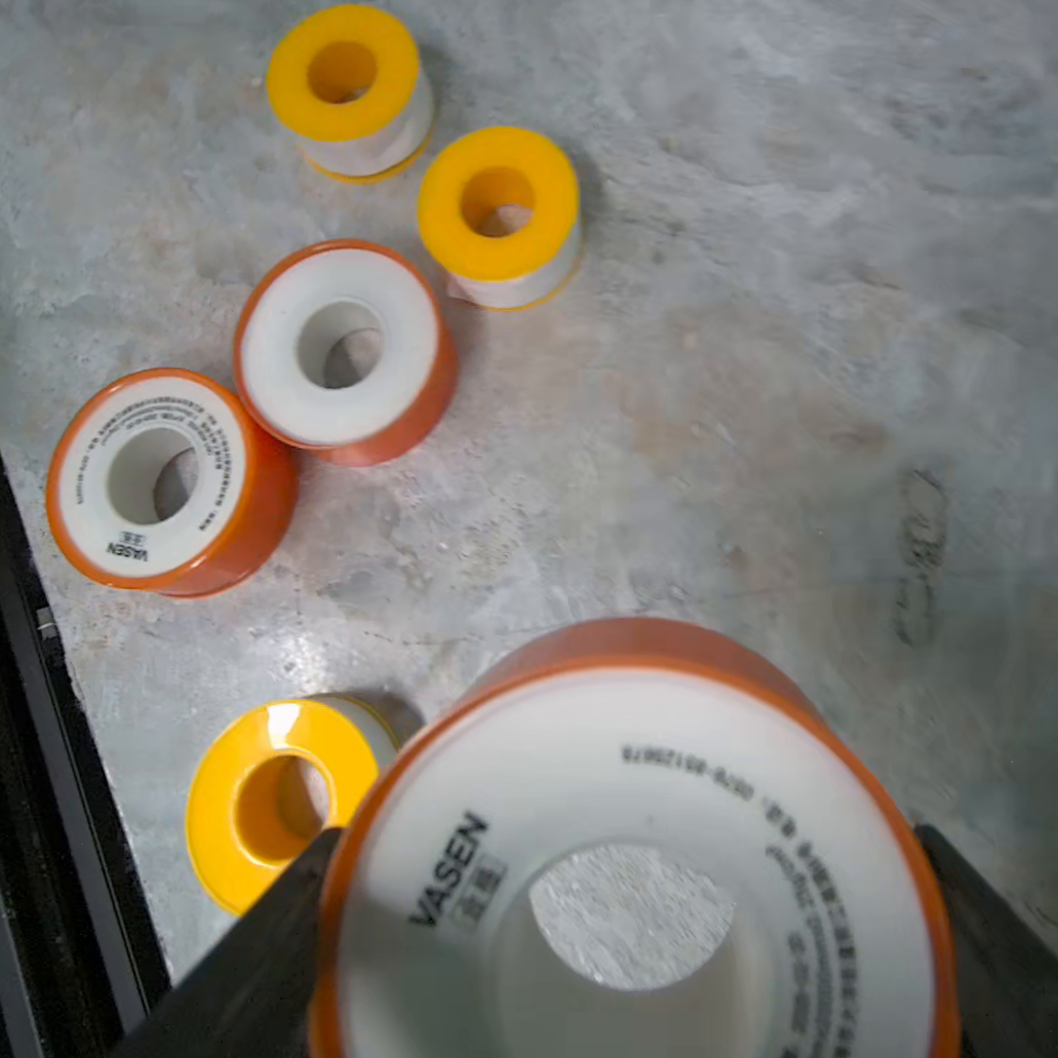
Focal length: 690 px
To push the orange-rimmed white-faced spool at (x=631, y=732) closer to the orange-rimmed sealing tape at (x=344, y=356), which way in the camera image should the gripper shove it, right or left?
left

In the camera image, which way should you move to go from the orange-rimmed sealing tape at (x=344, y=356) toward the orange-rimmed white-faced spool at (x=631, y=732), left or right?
right

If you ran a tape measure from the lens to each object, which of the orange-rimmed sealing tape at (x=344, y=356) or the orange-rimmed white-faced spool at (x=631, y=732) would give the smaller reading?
the orange-rimmed white-faced spool

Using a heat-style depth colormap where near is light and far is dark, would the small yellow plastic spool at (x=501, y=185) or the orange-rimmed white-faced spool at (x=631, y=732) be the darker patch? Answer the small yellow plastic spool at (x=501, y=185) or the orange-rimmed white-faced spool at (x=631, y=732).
the small yellow plastic spool

